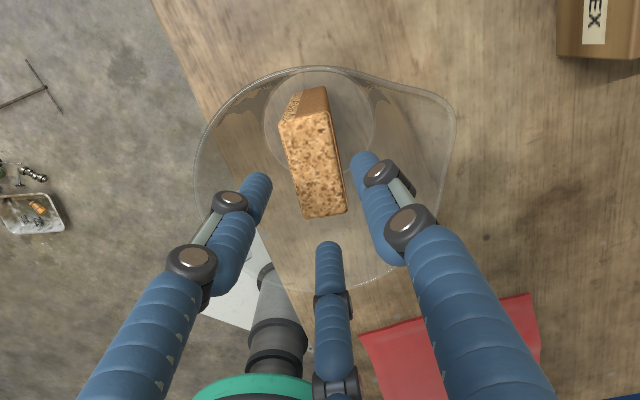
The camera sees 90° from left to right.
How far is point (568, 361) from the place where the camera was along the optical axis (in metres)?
0.42

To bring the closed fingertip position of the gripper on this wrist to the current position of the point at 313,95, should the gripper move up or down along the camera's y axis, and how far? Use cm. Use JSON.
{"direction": "up", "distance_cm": 8.0}

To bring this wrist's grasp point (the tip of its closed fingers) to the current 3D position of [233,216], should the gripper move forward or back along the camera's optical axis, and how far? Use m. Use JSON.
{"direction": "back", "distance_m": 0.042}

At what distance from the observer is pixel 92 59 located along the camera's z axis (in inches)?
41.92

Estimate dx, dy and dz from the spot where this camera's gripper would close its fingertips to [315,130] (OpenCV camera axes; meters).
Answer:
(-0.001, -0.044, 0.004)

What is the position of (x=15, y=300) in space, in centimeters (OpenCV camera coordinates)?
(-146.7, 48.4, 153.6)

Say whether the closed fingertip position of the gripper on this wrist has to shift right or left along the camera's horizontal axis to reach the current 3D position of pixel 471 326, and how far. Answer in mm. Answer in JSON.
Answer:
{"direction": "right", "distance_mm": 28}

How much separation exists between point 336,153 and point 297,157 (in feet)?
0.09

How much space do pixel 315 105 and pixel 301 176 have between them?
1.68 inches

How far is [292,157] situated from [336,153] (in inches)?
1.19

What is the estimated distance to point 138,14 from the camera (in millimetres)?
1007

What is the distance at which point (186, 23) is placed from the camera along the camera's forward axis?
24.8 centimetres

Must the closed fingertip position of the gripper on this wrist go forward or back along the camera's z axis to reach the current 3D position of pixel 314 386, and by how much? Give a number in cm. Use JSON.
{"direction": "back", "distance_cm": 4.8}

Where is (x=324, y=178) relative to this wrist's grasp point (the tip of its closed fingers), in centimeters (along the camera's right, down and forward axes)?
(0.4, -1.9, 1.6)

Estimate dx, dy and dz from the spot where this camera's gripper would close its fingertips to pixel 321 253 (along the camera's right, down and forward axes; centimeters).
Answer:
(0.2, 2.3, 1.4)

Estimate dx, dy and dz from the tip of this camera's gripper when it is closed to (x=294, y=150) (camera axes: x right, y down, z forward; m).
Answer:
(-0.013, -0.034, 0.009)

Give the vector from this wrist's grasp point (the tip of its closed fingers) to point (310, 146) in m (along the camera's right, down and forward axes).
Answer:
(-0.004, -0.036, 0.008)

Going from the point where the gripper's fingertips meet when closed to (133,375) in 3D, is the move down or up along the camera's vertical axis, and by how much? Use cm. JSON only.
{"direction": "down", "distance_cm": 2.8}

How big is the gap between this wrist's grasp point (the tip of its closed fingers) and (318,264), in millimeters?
29

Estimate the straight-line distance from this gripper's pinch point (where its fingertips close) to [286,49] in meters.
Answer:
0.16
